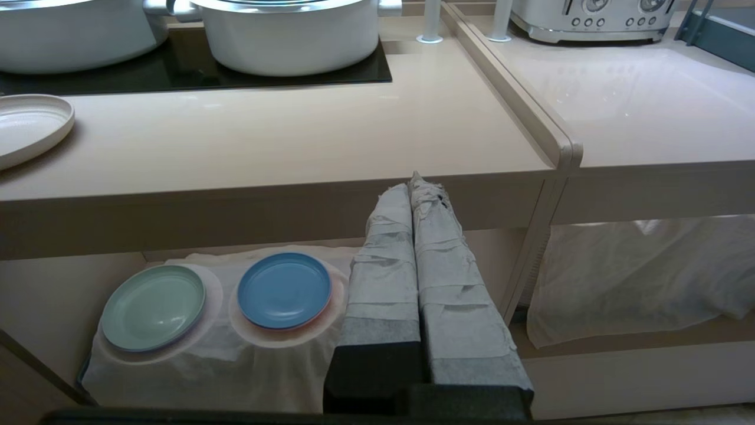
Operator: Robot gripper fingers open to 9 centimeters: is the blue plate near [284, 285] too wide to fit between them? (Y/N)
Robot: Y
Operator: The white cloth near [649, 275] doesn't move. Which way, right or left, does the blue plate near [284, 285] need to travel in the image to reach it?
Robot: right
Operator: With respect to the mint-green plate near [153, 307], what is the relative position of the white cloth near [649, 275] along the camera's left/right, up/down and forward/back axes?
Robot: 101.9 centimeters right, 6.7 centimeters up, 0.8 centimeters back
